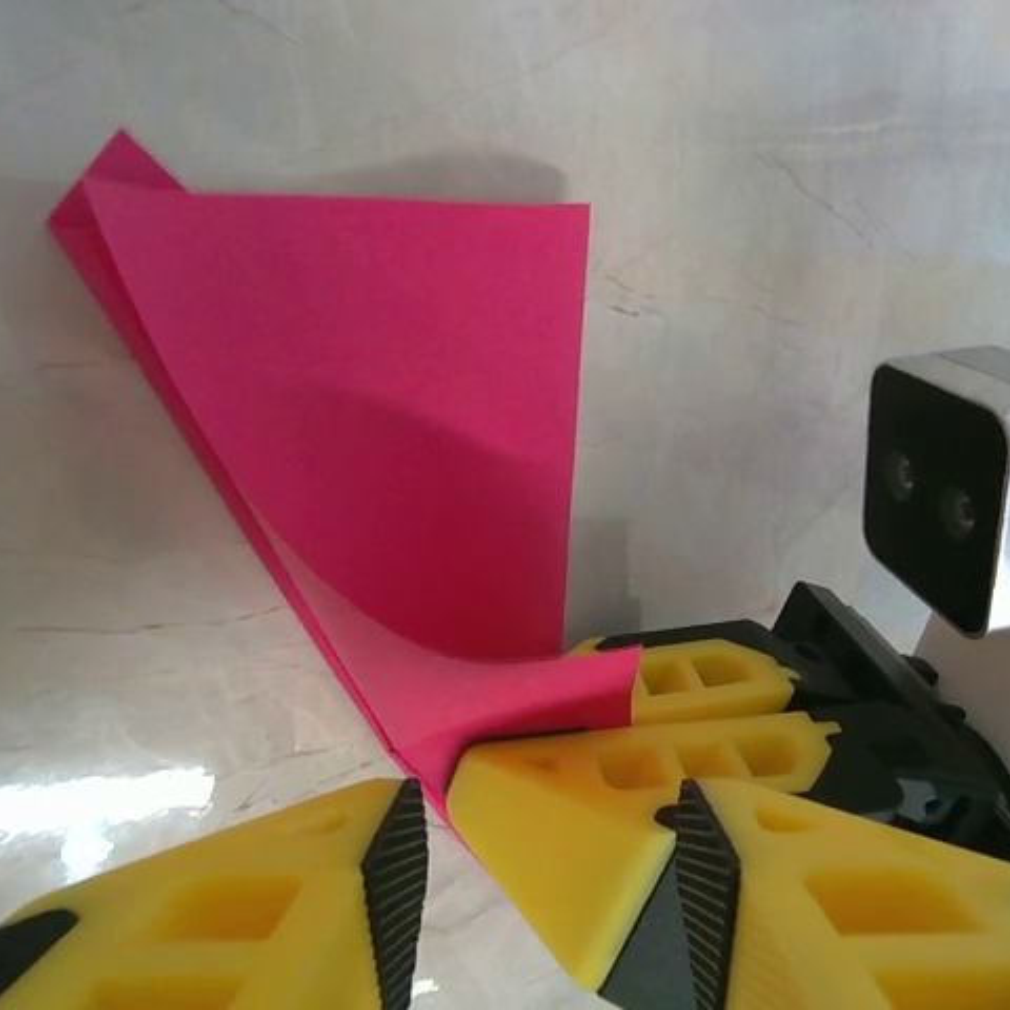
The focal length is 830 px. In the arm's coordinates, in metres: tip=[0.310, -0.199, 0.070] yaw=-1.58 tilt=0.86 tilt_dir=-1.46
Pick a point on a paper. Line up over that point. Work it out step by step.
Paper: at (360, 362)
Going straight down, the gripper lands at: (287, 662)
Offset right in the picture ~ 0.016 m
Offset up in the picture ~ 0.043 m
Picture right, in the arm's axes = (cos(yaw), sin(yaw)) = (cos(-1.58), sin(-1.58)) = (-0.009, -1.000)
Picture up, in the arm's axes = (-sin(yaw), cos(yaw)) = (1.000, -0.009)
Move = offset right * picture right + offset up * picture up = 0.016 * (-0.009, -1.000) + 0.043 * (1.000, -0.009) = (0.043, -0.016) m
Goal = tip + move = (0.310, -0.199) + (0.043, -0.016) = (0.353, -0.215) m
Length of the move = sqrt(0.043**2 + (-0.016)**2) = 0.046 m
Lined up already (within 0.02 m)? 0.046 >= 0.02, so no
